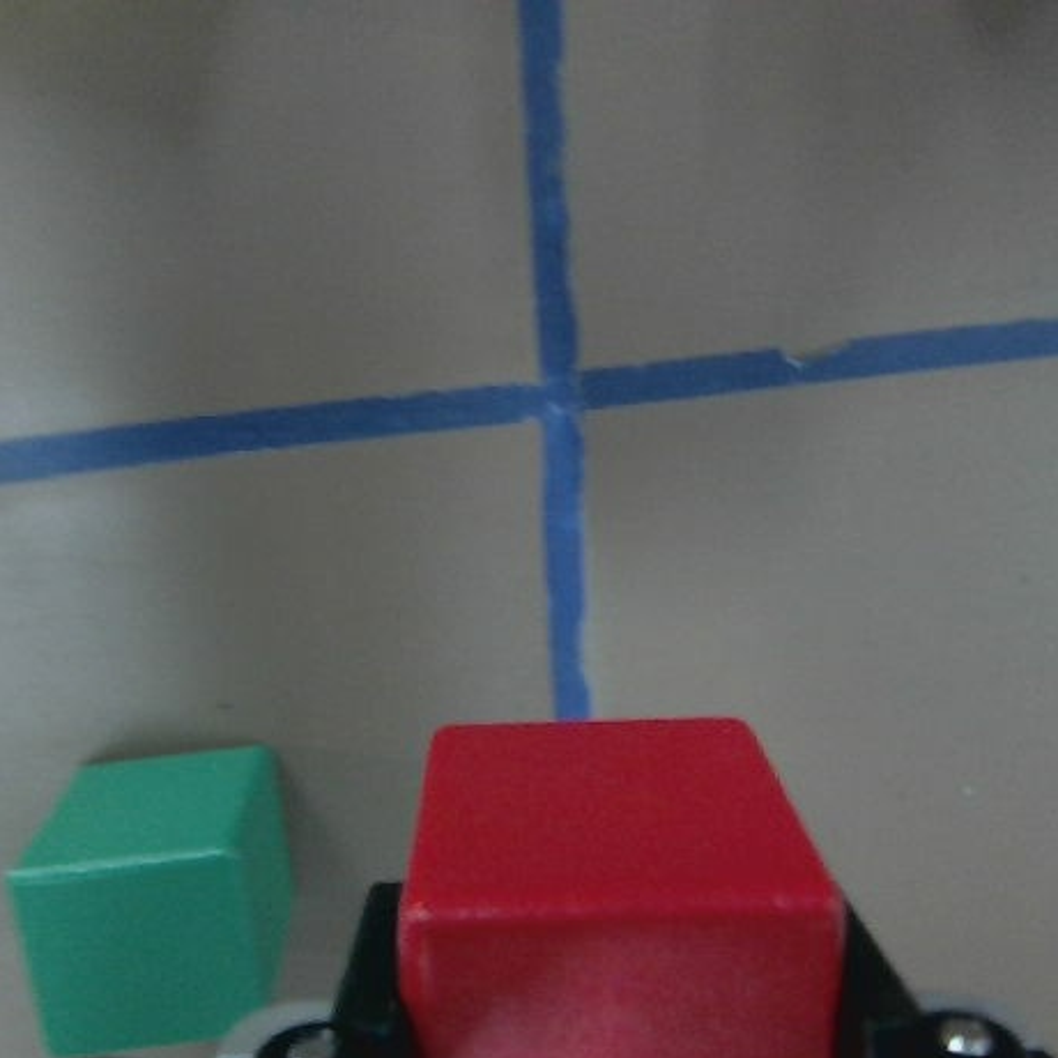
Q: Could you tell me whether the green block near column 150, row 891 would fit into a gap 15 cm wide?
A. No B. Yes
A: B. Yes
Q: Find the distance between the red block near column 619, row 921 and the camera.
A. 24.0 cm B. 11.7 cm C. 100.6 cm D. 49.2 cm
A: B. 11.7 cm
